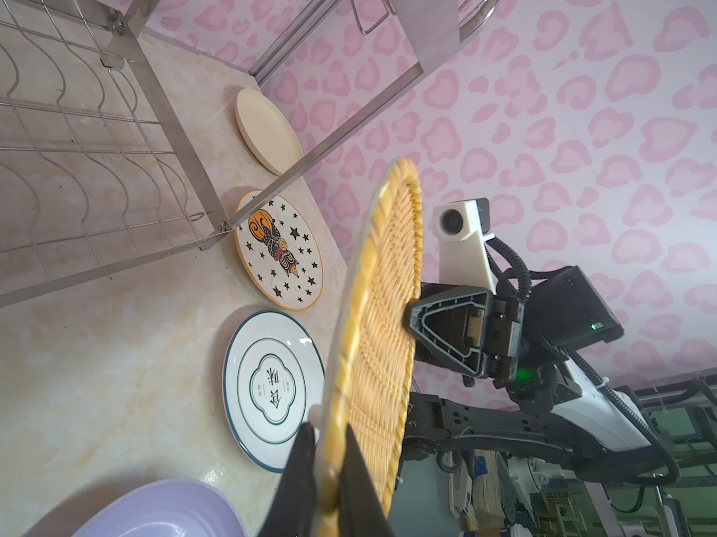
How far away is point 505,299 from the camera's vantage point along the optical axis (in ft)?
0.86

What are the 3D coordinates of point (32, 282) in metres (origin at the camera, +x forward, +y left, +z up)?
(0.228, 0.285, -0.011)

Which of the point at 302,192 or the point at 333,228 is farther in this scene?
the point at 333,228

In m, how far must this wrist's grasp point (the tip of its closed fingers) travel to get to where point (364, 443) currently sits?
0.06

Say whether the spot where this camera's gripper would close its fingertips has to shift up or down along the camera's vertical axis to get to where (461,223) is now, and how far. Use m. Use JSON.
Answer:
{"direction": "up", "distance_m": 0.088}

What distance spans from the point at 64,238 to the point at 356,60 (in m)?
0.67

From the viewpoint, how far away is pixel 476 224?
0.27m

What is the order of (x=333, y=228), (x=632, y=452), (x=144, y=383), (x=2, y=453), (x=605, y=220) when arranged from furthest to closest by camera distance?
(x=333, y=228), (x=605, y=220), (x=632, y=452), (x=144, y=383), (x=2, y=453)

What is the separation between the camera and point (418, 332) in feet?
0.71

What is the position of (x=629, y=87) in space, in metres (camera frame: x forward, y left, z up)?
(0.597, -0.475, 0.300)

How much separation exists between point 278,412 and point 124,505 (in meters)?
0.20

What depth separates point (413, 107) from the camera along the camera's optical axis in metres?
0.70

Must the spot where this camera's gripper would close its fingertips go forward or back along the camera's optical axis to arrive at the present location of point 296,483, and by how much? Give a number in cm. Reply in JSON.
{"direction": "back", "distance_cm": 2.6}

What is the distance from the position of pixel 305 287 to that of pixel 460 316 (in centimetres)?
35.0

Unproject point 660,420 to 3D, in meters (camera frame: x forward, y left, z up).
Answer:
(0.687, -0.601, -0.287)

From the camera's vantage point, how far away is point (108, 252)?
0.952 ft

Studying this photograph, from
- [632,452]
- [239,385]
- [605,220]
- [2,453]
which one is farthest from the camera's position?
[605,220]

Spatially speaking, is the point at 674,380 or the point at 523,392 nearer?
the point at 523,392

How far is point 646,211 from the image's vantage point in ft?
2.10

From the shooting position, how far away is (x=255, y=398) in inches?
15.03

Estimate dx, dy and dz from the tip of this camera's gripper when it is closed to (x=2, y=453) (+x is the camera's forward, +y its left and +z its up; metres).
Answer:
(0.090, 0.241, -0.073)

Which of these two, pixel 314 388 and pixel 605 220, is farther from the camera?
pixel 605 220

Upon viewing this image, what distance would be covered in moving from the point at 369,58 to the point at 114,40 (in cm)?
51.4

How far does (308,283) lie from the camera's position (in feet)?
1.85

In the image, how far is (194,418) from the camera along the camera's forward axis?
1.013 ft

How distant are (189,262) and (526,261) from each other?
685mm

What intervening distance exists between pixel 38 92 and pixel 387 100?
366 millimetres
